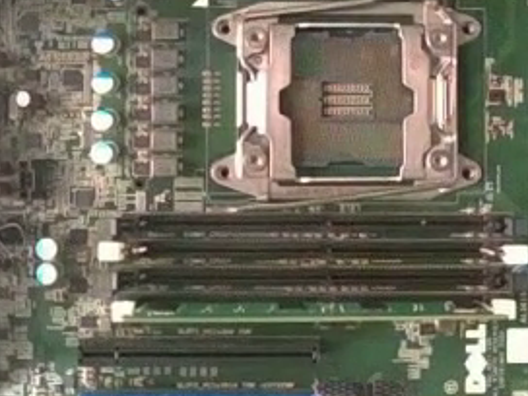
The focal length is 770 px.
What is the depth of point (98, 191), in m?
0.294
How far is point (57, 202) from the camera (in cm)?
29.3
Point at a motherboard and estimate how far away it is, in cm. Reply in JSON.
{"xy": [294, 119], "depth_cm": 29.2}
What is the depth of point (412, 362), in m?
0.294
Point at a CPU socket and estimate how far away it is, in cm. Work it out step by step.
Pixel: (346, 84)
Edges: (238, 97), (458, 94)
Size in pixels = √((458 - 238)² + (97 - 94)²) = 220 px
True size ≈ 8.4 cm
Depth = focal length · true size / size in pixels = 770 · 8.4 / 220 = 29.4 cm
